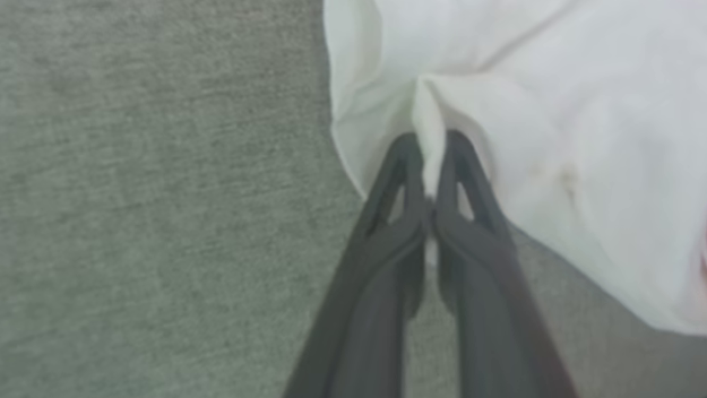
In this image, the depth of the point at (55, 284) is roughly 12 centimeters.
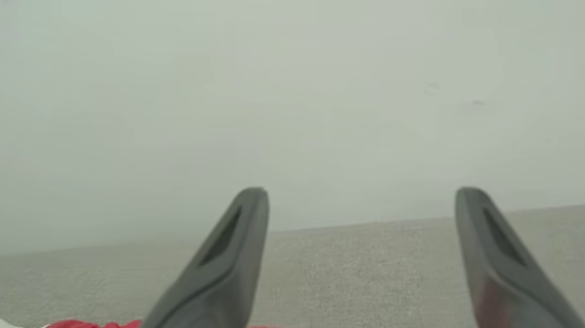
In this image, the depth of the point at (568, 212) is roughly 42 centimeters.
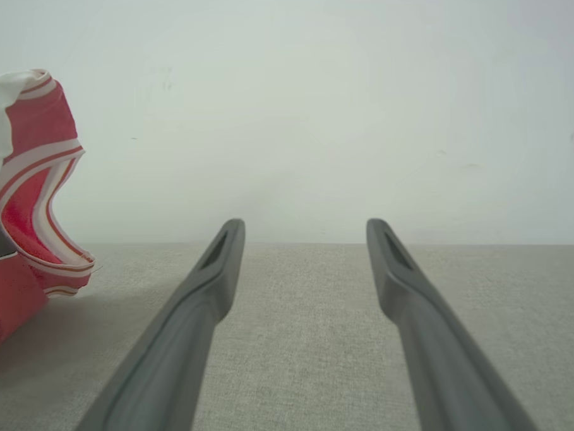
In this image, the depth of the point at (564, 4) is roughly 39 centimeters.
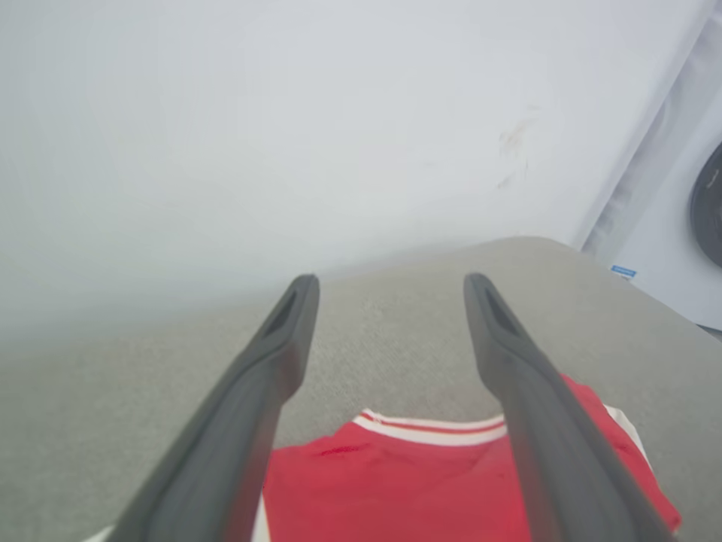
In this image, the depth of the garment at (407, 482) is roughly 23 centimeters.
